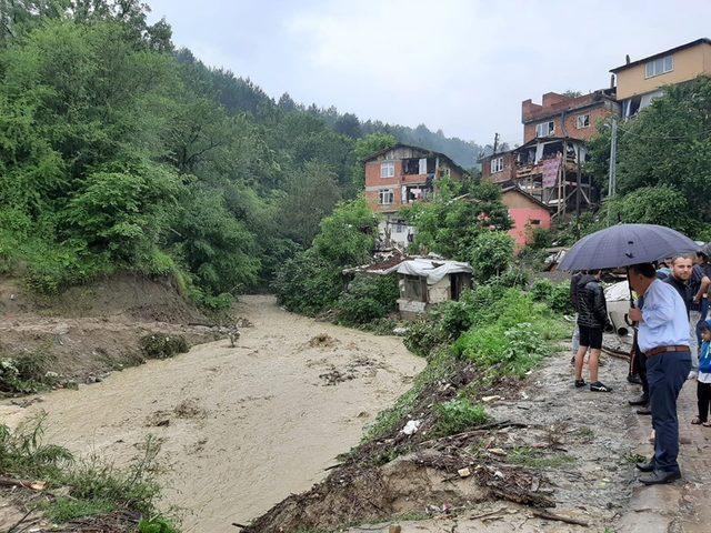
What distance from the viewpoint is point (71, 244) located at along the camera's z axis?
18.2 meters

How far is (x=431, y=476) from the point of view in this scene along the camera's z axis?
4.87 meters

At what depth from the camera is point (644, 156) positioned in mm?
25156

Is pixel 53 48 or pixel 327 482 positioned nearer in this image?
pixel 327 482

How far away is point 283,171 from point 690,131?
41.0 meters

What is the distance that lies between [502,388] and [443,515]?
3.99 m

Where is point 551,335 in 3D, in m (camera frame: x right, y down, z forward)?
(4.45, 1.57, 10.97)

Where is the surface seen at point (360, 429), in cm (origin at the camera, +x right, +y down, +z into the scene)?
(11, 349, 1036)

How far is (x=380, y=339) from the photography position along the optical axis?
22125 millimetres

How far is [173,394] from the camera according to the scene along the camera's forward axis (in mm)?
13406

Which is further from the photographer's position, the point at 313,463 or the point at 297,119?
the point at 297,119

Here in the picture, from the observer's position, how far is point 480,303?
1596cm

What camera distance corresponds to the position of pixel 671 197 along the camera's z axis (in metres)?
22.5

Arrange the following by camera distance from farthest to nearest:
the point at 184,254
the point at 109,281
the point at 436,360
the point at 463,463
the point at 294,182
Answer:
1. the point at 294,182
2. the point at 184,254
3. the point at 109,281
4. the point at 436,360
5. the point at 463,463

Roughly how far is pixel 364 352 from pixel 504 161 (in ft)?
105

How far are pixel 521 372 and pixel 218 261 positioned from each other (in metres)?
22.7

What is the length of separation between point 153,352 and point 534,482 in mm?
15524

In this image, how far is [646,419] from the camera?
5.88 metres

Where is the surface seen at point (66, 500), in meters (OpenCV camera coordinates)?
(-3.19, 2.58, 5.34)

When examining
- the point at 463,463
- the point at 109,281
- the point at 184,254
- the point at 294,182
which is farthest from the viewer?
the point at 294,182

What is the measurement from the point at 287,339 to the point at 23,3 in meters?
22.0

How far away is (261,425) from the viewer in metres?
10.8

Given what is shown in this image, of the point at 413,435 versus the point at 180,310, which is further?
the point at 180,310
